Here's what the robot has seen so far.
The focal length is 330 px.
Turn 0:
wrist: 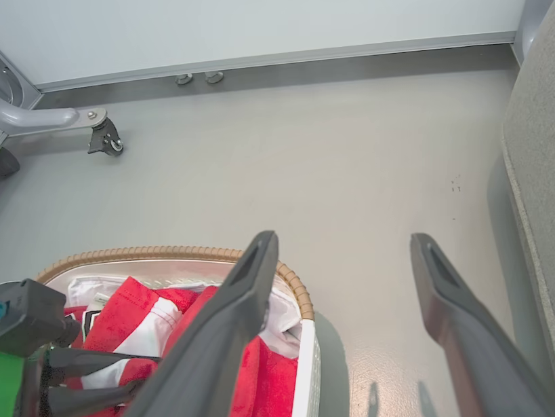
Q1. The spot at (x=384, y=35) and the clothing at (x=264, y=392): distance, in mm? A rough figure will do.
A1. About 535 mm.

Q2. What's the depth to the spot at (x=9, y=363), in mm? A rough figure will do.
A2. About 218 mm.

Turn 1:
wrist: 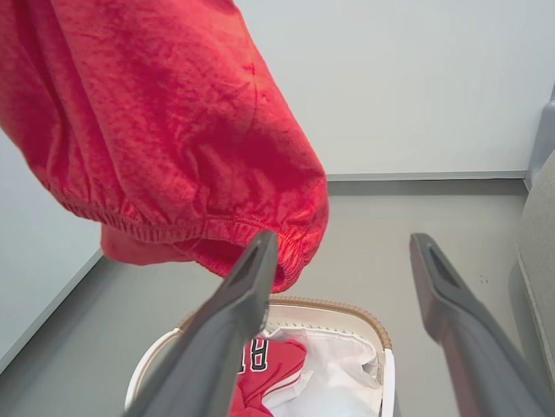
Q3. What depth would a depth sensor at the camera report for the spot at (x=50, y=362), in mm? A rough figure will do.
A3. About 693 mm.

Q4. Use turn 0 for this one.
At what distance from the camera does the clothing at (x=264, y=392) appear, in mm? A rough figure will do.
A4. About 253 mm.

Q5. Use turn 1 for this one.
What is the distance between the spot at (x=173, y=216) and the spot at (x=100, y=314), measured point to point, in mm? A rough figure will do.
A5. About 721 mm.

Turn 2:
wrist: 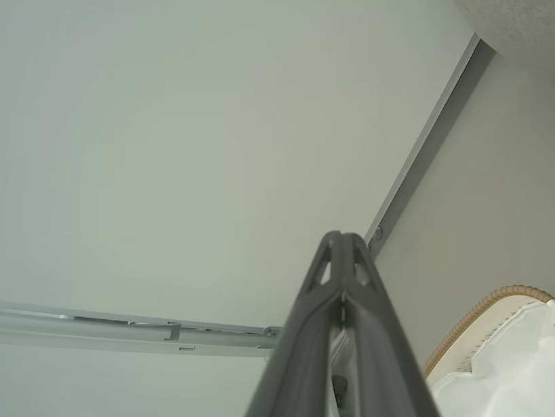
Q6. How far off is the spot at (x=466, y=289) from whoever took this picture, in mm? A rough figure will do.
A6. About 576 mm.

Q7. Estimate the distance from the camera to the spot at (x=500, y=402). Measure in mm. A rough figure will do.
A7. About 406 mm.

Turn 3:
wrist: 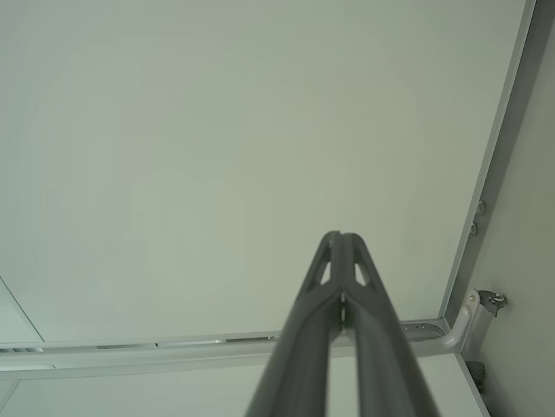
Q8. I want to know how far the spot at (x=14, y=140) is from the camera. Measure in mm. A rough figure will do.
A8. About 701 mm.

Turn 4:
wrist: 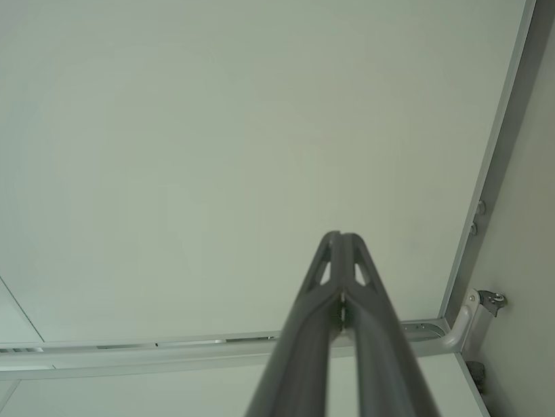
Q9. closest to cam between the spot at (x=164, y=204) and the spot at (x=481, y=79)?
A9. The spot at (x=481, y=79).

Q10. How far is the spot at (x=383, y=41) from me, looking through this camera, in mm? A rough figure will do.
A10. About 583 mm.

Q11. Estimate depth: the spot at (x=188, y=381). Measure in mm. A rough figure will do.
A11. About 845 mm.

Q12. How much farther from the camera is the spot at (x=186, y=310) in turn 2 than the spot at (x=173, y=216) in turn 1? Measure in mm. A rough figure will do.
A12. 785 mm.

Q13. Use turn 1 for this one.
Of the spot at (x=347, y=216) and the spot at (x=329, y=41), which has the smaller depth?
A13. The spot at (x=329, y=41).

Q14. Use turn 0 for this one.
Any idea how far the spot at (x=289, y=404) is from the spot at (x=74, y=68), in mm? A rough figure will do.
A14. About 736 mm.

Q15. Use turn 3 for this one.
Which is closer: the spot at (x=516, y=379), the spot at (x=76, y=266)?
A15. The spot at (x=516, y=379).

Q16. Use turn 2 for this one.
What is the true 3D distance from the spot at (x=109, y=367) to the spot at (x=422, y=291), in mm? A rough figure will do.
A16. About 701 mm.

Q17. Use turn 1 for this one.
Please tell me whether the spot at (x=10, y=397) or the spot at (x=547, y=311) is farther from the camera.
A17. The spot at (x=10, y=397).

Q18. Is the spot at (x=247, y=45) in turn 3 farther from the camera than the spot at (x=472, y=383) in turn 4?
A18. No.

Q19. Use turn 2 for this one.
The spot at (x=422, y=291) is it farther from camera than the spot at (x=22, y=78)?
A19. Yes.

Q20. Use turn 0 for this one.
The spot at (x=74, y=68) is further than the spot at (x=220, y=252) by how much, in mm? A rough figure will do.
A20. About 392 mm.

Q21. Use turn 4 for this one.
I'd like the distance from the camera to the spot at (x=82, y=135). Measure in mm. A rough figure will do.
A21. About 692 mm.

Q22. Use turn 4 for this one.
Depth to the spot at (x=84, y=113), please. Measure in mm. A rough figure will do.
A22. About 671 mm.

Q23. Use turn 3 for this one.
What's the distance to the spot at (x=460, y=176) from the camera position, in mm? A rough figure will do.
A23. About 705 mm.

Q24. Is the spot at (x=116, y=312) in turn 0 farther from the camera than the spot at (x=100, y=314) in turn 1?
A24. No.

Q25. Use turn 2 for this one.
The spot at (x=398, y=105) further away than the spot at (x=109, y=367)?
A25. No.

